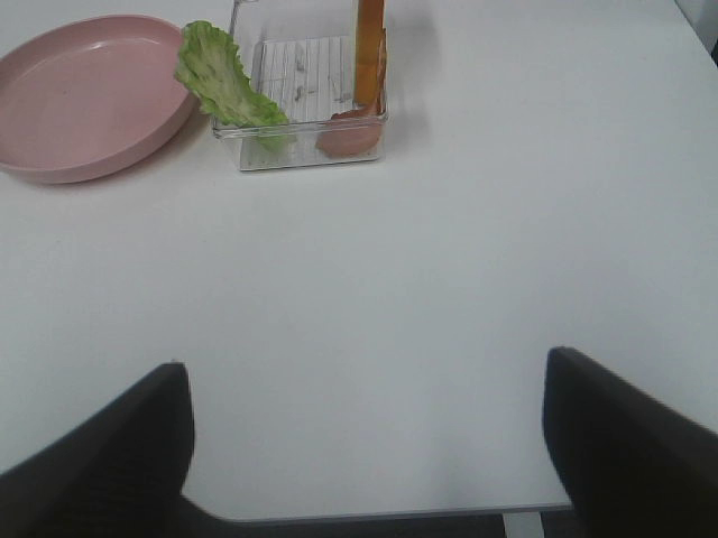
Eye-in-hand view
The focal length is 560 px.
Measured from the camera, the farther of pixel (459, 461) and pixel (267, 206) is pixel (267, 206).
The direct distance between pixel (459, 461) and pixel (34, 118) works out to 46.5 cm.
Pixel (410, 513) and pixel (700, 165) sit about 32.0 cm from each other.
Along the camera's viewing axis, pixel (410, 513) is 30.2 cm out.
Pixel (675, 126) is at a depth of 43.7 cm.
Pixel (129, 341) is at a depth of 37.6 cm.
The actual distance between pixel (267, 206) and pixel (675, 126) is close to 32.1 cm.
